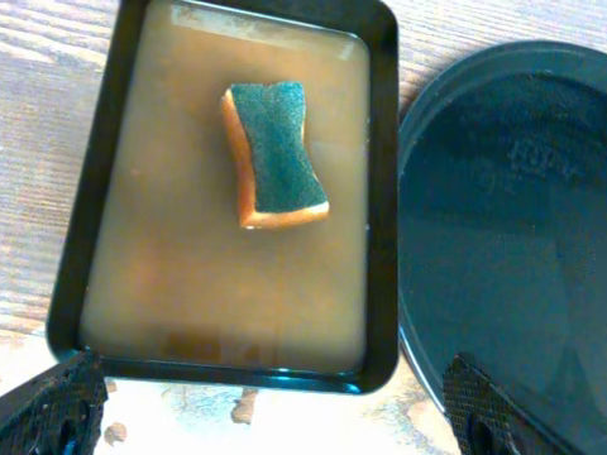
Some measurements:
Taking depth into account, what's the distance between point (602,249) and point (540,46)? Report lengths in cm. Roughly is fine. ~17 cm
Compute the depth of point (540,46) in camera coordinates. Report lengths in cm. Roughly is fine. ~36 cm
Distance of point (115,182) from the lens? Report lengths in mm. ~250 mm
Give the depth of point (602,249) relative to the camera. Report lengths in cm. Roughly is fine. ~34 cm
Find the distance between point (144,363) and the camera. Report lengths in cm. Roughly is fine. ~23 cm
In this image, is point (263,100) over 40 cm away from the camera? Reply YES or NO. NO
